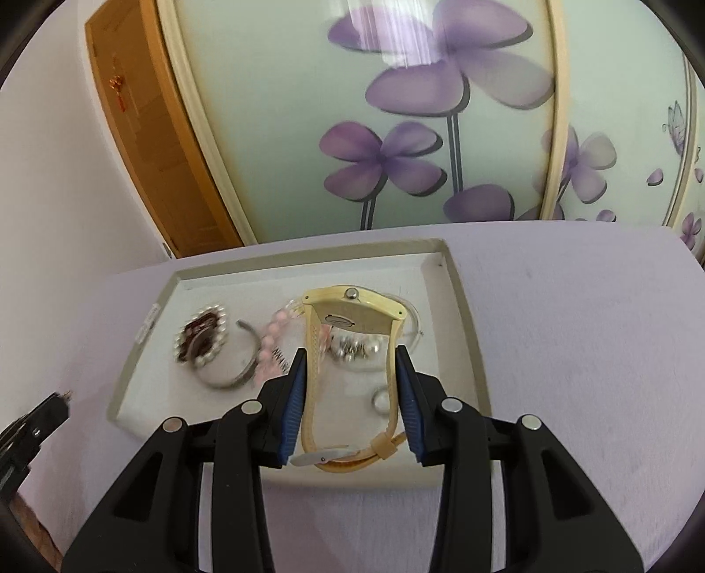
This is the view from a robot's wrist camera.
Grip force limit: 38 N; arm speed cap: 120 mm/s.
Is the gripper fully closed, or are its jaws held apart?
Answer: The jaws are held apart, with an object between them.
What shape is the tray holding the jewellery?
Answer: The tray is rectangular.
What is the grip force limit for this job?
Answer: The grip force limit is 38 N.
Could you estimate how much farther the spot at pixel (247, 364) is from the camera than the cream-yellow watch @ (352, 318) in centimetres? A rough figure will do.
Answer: 8 centimeters
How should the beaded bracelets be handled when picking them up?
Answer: Grip them gently and lift slowly so the beads don't snag on other pieces or come loose.
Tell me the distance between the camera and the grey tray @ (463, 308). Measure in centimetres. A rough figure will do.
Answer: 18 centimeters
